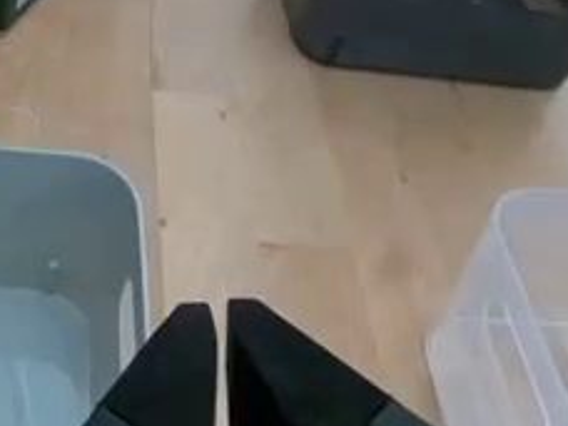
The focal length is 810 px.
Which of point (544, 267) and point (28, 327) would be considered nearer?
point (28, 327)

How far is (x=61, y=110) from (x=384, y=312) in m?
0.19

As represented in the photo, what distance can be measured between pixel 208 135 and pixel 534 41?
0.20 meters

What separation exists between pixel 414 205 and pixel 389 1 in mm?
108

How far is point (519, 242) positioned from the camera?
1.165 feet

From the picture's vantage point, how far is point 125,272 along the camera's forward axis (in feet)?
0.90

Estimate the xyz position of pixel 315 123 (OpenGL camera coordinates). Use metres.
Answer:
(0.014, 0.049, -0.450)

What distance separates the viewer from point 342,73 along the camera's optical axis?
484 millimetres

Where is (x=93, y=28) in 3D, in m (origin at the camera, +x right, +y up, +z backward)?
(-0.110, 0.106, -0.448)

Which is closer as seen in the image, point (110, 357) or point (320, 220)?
point (110, 357)

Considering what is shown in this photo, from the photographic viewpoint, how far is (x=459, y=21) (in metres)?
0.47

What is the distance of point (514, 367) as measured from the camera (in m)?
0.30

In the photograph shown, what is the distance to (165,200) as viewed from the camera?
383mm

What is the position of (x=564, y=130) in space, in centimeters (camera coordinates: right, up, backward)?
(16.0, 4.8, -50.8)

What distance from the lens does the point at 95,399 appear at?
301 millimetres

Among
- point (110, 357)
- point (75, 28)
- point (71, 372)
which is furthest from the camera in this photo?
point (75, 28)

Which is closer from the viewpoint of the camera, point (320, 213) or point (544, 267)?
point (544, 267)

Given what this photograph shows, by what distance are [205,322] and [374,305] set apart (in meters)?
0.29

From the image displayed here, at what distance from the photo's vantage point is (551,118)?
0.51 metres

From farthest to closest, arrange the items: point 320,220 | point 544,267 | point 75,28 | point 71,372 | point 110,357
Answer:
1. point 75,28
2. point 320,220
3. point 544,267
4. point 71,372
5. point 110,357

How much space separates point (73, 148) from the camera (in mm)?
386

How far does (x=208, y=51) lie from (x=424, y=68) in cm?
12.8

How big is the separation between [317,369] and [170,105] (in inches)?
13.92
